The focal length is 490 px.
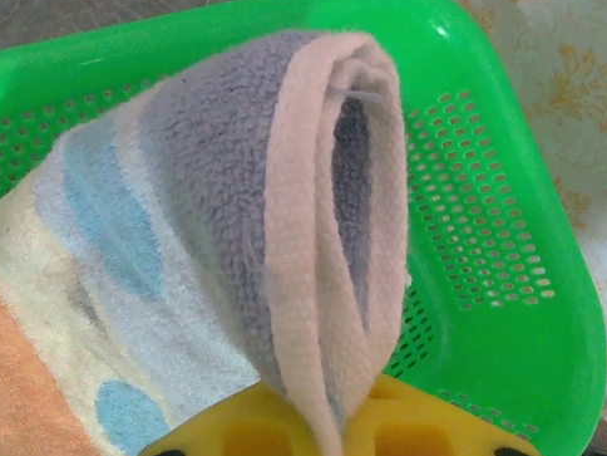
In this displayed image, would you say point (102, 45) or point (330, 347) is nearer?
point (330, 347)

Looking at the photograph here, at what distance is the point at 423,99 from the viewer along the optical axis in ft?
0.920

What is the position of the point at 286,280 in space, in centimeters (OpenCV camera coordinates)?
(-0.2, 0.7, 6.4)

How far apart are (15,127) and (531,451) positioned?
189mm

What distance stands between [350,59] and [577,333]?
0.822 ft

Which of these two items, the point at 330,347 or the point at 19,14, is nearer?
the point at 330,347

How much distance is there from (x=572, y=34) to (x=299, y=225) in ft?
0.937

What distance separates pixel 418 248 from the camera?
1.075 feet

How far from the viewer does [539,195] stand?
9.97 inches

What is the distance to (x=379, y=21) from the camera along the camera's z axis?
23.2 cm

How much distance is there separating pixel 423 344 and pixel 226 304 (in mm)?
276

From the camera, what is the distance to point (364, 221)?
7.8 cm

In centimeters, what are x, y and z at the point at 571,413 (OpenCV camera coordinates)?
(14.1, 9.8, 25.1)

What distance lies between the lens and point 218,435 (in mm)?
70

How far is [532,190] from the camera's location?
0.254 meters

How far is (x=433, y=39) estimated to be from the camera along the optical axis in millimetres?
243
